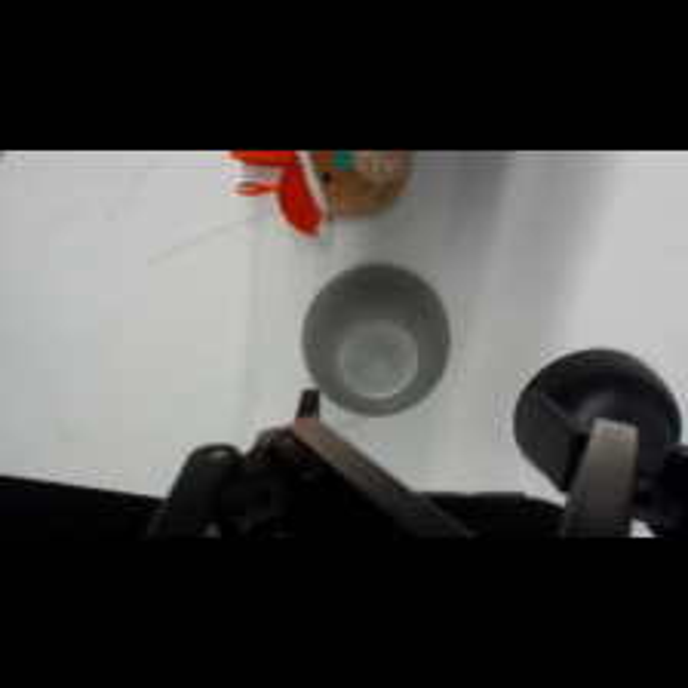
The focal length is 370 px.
lens-to-spot at pixel 213,437 distance:
0.491 m
depth reading for the spot at pixel 81,324:
0.455 m
direct distance the spot at pixel 213,437–the spot at pixel 81,324:
0.213 m
the spot at pixel 594,333 depth (from camera):
0.436 m
lens-to-grey bowl near 376,339 distance:
0.395 m
sensor-to-spot at pixel 462,210 distance:
0.404 m
